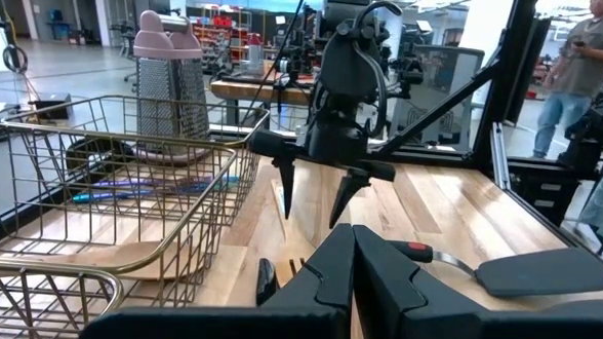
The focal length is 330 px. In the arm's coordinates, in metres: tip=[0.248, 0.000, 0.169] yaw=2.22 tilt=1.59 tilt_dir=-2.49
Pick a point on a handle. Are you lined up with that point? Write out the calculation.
Handle: at (415, 251)
Where the gripper would land if lowered vertically: below the image
Gap right in the image ~ 0.110 m
Gap up in the image ~ 0.252 m
Image right, in the arm's axes = (cos(yaw), sin(yaw)) = (cos(2.22), sin(2.22)) = (-0.605, 0.797)
Image up, in the arm's axes = (-sin(yaw), cos(yaw)) = (-0.797, -0.605)
Move = gap right * image right + gap up * image up = 0.110 * (-0.605, 0.797) + 0.252 * (-0.797, -0.605) = (-0.267, -0.065) m
New position = tip + move = (0.248, 0.000) + (-0.267, -0.065) = (-0.019, -0.065) m
Distance to move = sqrt((-0.267)**2 + (-0.065)**2) = 0.275 m
Lined up (within 0.02 m)? 0.275 >= 0.02, so no
